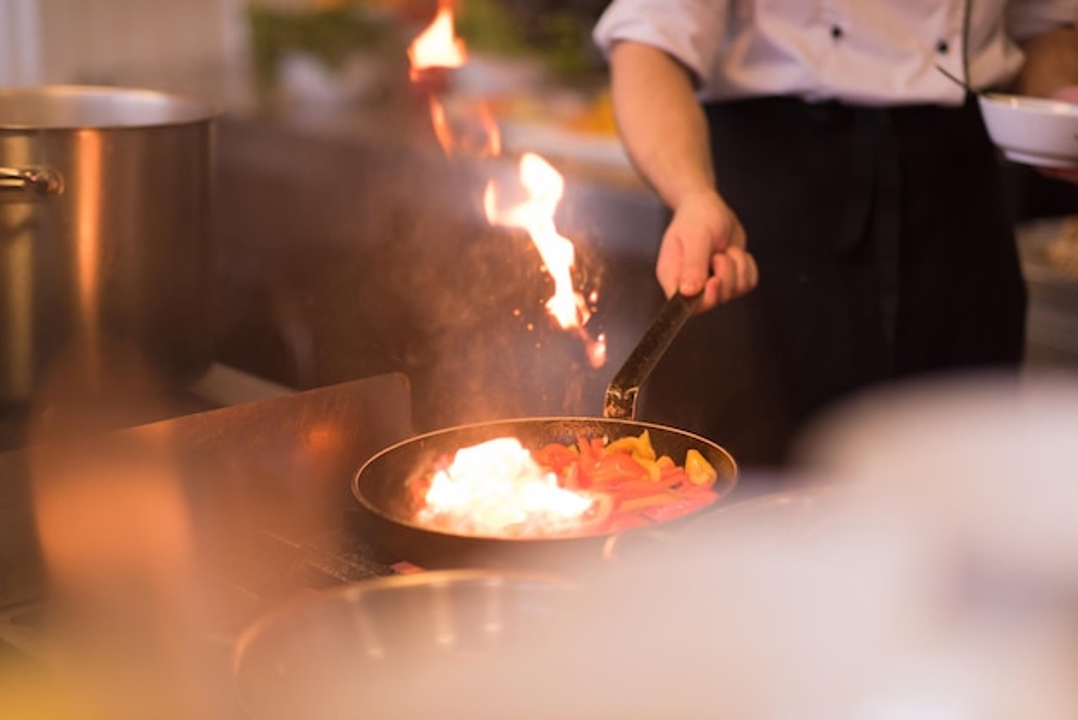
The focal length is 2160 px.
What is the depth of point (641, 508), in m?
1.60
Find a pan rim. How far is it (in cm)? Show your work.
Pixel: (534, 422)
Edge pixels: (352, 488), (734, 460)
Span in pixels = √((734 - 352)² + (488 - 460)²) = 383 px
Physical span ≈ 28.5 cm
Distance = focal length · physical span / span in pixels = 2160 · 28.5 / 383 = 160.7 cm
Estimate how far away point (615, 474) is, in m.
1.65
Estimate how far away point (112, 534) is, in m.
1.59
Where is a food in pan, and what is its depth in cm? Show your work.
Pixel: (562, 486)
Edge pixels: (414, 496), (717, 476)
Span in pixels = √((717 - 414)² + (496 - 476)²) = 304 px
Physical span ≈ 22.8 cm
Distance = focal length · physical span / span in pixels = 2160 · 22.8 / 304 = 162.0 cm
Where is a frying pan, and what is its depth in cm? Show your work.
Pixel: (531, 433)
Edge pixels: (365, 540), (696, 302)
Span in pixels = √((696 - 365)² + (540 - 302)²) = 408 px
Physical span ≈ 31.2 cm
Distance = focal length · physical span / span in pixels = 2160 · 31.2 / 408 = 165.2 cm
